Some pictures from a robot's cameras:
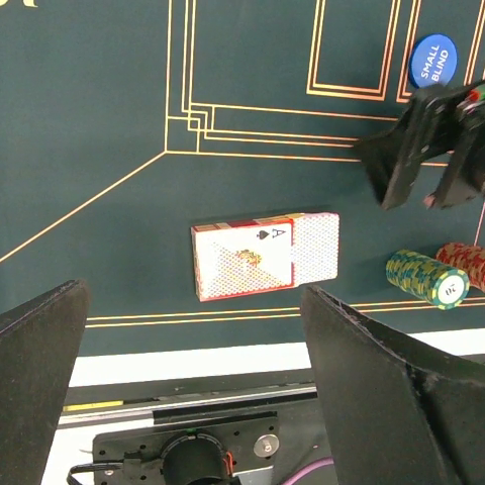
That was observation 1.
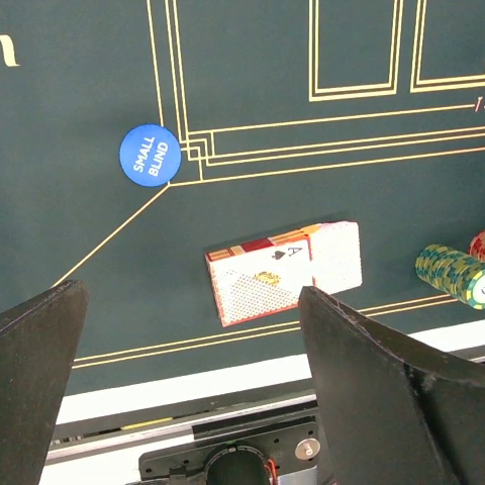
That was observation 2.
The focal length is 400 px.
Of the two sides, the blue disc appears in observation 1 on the right.
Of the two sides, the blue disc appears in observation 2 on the left.
